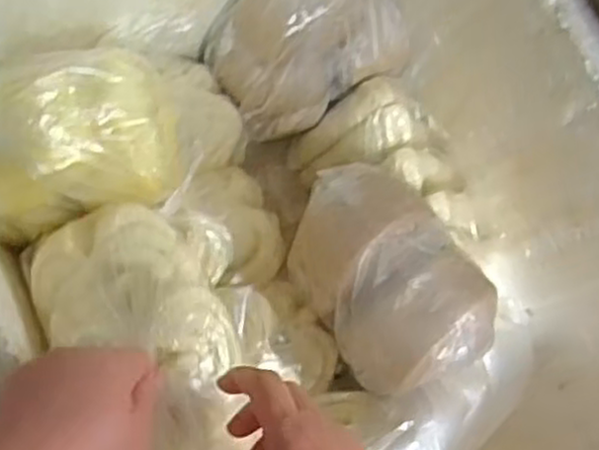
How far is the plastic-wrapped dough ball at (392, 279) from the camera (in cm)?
58.0
